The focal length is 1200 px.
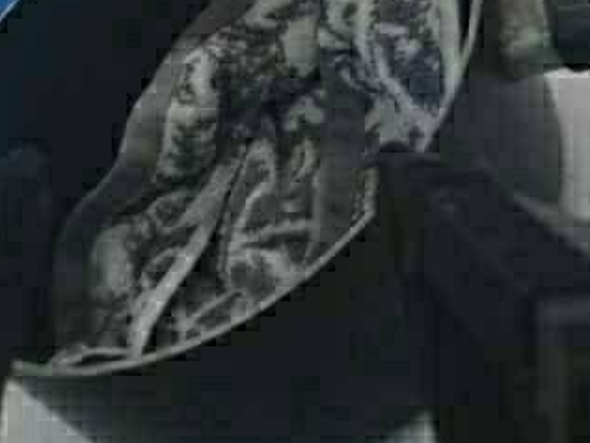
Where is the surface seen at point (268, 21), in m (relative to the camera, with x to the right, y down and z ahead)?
(-0.010, -0.078, 0.464)

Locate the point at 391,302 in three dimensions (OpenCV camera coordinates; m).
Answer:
(0.027, 0.023, 0.343)

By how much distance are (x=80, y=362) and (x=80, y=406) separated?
3.07 inches

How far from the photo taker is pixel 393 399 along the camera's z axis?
0.37 m

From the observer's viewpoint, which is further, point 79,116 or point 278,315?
point 79,116

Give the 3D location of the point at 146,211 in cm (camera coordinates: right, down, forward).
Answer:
(-5.8, -0.4, 46.1)

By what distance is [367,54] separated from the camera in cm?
39.9

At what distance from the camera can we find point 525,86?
1.208 feet

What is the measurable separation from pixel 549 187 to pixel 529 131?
0.100 ft

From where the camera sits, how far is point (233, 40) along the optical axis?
458 mm

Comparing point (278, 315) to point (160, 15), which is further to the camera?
point (160, 15)

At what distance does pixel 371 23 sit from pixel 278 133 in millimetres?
78

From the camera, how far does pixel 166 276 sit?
1.451 ft

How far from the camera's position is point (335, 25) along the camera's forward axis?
41.8cm

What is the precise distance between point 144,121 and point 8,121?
0.214 feet

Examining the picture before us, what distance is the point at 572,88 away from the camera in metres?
0.43

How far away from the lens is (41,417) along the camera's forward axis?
0.46 meters

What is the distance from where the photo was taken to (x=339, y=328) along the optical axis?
0.34 meters

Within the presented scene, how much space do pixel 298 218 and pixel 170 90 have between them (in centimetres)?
6.8

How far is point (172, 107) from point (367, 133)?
0.07 meters
